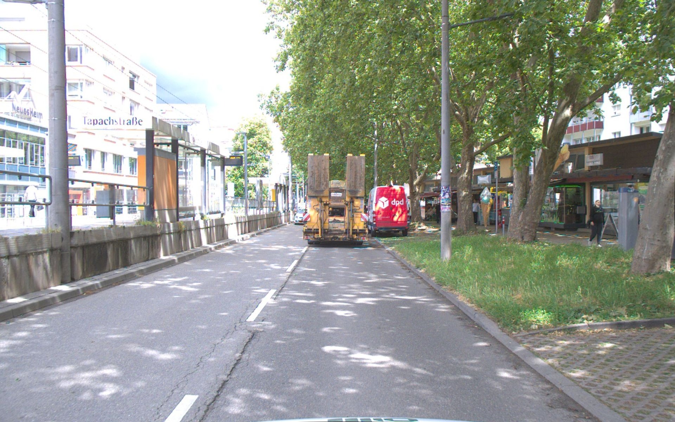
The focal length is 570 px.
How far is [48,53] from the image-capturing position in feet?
30.4

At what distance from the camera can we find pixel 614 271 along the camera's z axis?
1001 centimetres

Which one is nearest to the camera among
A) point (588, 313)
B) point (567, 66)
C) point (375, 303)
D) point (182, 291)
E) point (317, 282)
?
point (588, 313)

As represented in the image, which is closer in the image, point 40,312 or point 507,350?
point 507,350

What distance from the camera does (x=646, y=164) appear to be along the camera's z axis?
903 inches

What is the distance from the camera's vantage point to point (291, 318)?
8154 millimetres

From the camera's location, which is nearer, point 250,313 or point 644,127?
point 250,313

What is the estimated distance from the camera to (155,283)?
36.9 feet

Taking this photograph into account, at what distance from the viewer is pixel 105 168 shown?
52.2 metres

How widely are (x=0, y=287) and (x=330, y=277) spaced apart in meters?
6.72

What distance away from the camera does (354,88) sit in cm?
2805

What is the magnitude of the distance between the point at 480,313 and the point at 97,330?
5.05 metres

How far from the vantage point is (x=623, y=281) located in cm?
785

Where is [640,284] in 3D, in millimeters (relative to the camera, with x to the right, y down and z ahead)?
(4184, 1032, 7978)

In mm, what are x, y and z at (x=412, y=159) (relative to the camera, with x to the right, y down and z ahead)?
(4845, -3198, 39676)

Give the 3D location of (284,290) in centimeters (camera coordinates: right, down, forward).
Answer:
(-110, 148, 1067)

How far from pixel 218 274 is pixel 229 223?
1179 centimetres

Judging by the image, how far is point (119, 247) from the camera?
1202 cm

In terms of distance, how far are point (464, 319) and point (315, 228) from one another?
14120mm

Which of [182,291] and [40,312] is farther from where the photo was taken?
[182,291]

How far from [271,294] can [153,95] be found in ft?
199

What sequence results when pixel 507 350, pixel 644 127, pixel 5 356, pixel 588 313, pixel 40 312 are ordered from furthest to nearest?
pixel 644 127, pixel 40 312, pixel 588 313, pixel 507 350, pixel 5 356

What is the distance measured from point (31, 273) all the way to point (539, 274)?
329 inches
